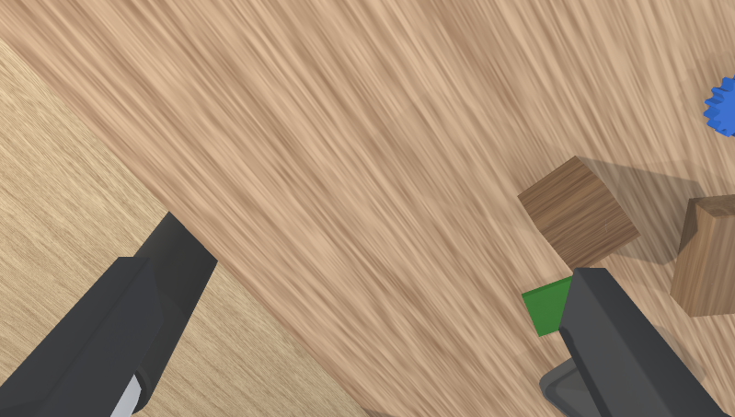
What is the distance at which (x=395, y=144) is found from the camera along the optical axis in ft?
1.176

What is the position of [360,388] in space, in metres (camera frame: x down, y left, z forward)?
(0.170, 0.007, 0.469)

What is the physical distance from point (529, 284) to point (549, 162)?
110 millimetres

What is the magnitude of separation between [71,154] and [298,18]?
1.128 metres

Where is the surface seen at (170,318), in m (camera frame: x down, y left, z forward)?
(0.110, 0.197, 0.495)

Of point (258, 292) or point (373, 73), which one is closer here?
point (373, 73)

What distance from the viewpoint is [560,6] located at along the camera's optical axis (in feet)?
1.036

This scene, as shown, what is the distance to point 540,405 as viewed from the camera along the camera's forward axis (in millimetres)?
479

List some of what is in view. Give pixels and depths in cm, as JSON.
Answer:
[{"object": "tile", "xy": [547, 305], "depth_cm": 41.7}, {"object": "gear", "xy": [730, 103], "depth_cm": 33.1}, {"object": "block", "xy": [578, 214], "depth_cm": 32.7}]

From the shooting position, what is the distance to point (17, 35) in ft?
1.066

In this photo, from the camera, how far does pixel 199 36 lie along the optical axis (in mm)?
325

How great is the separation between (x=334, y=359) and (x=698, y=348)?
330mm

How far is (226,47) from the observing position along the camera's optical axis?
328mm

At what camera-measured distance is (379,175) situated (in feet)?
1.212

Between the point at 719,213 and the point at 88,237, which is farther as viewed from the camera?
the point at 88,237

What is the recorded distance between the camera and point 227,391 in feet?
5.192

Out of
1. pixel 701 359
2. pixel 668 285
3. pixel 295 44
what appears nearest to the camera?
pixel 295 44

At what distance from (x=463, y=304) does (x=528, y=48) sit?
21.3 cm
